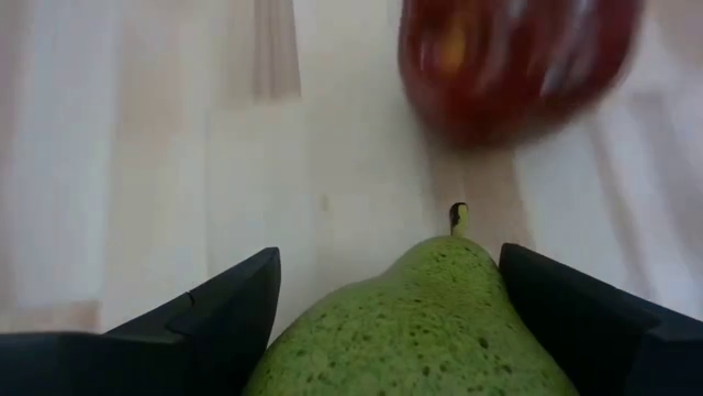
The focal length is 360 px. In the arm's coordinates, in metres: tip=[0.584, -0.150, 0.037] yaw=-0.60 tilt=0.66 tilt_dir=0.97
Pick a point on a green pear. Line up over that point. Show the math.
Green pear: at (418, 319)
Spot straight below the gripper: (380, 276)
Error right in the picture ≈ 0.002 m
Error up in the picture ≈ -0.017 m
Picture right, in the arm's axes = (cos(yaw), sin(yaw)) = (cos(-0.60), sin(-0.60)) = (0.825, -0.565)
Picture up, in the arm's axes = (-sin(yaw), cos(yaw)) = (0.565, 0.825)
Move = error right * picture right + error up * picture up = 0.002 * (0.825, -0.565) + (-0.017) * (0.565, 0.825) = (-0.008, -0.015) m
Target = tip + move = (0.584, -0.150) + (-0.008, -0.015) = (0.576, -0.165) m
Length of the move = sqrt((-0.008)^2 + (-0.015)^2) = 0.017 m
Lined up to begin with (within 0.02 m)? 0.017 < 0.02, so yes
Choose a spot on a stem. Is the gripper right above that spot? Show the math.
Stem: at (459, 217)
Spot straight below the gripper: (380, 276)
Error right in the picture ≈ 0.033 m
Error up in the picture ≈ 0.023 m
Picture right, in the arm's axes = (cos(yaw), sin(yaw)) = (cos(-0.60), sin(-0.60)) = (0.825, -0.565)
Picture up, in the arm's axes = (-sin(yaw), cos(yaw)) = (0.565, 0.825)
Move = error right * picture right + error up * picture up = 0.033 * (0.825, -0.565) + 0.023 * (0.565, 0.825) = (0.040, 0.000) m
Target = tip + move = (0.584, -0.150) + (0.040, 0.000) = (0.624, -0.150) m
Length of the move = sqrt(0.040^2 + 0.000^2) = 0.040 m
Lined up (within 0.02 m)? 0.040 >= 0.02, so no
